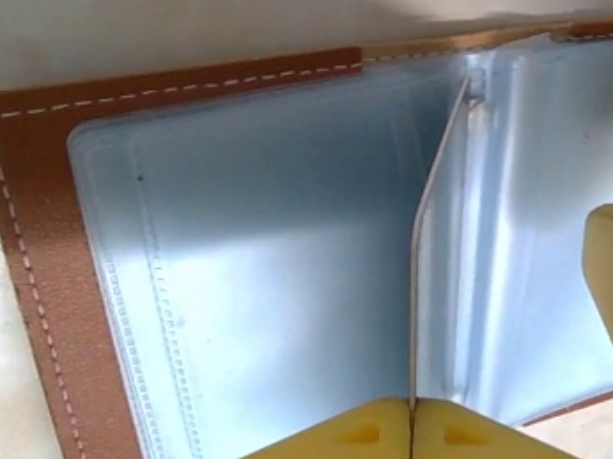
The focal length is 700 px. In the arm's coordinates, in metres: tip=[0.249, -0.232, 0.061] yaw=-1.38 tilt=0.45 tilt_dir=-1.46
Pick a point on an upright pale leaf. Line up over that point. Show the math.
Upright pale leaf: pixel (445, 211)
Spot straight below the gripper: (305, 259)
Error right in the picture ≈ 0.029 m
Error up in the picture ≈ 0.004 m
Picture right, in the arm's axes = (cos(yaw), sin(yaw)) = (cos(-1.38), sin(-1.38)) = (0.190, -0.982)
Picture up, in the arm's axes = (-sin(yaw), cos(yaw)) = (0.982, 0.190)
Move = error right × picture right + error up × picture up = 0.029 × (0.190, -0.982) + 0.004 × (0.982, 0.190) = (0.009, -0.028) m
Goal = tip + move = (0.249, -0.232) + (0.009, -0.028) = (0.258, -0.260) m
Distance to move = √(0.009² + (-0.028)²) = 0.029 m
Already lined up (within 0.02 m)? 0.029 ≥ 0.02, so no
